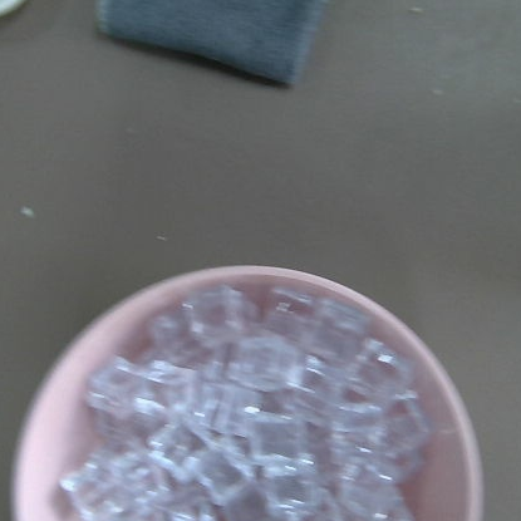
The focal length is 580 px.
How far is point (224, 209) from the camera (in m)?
0.346
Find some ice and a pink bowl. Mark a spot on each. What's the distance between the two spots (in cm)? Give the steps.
Ice: at (264, 362), depth ≈ 27.1 cm
Pink bowl: at (445, 496), depth ≈ 26.1 cm
Offset across the image ≈ 10.0 cm
Depth offset = 27.1 - 26.1 = 1.0 cm
Distance = sqrt(offset across the image^2 + depth offset^2) = sqrt(10.0^2 + 1.0^2) = 10.0 cm
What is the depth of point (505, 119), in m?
0.335
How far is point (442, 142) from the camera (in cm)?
33.8
